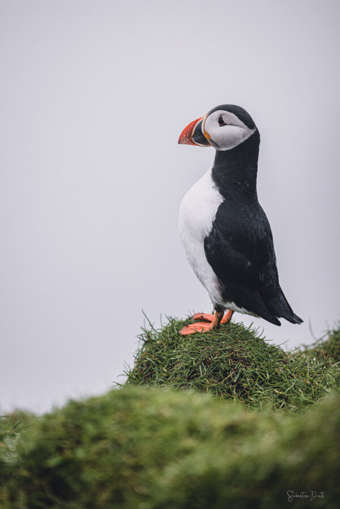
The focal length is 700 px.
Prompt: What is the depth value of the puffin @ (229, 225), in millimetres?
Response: 611 millimetres

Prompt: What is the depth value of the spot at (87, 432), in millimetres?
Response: 422 millimetres

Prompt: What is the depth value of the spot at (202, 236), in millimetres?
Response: 623 millimetres

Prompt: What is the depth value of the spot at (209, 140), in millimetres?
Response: 632 millimetres

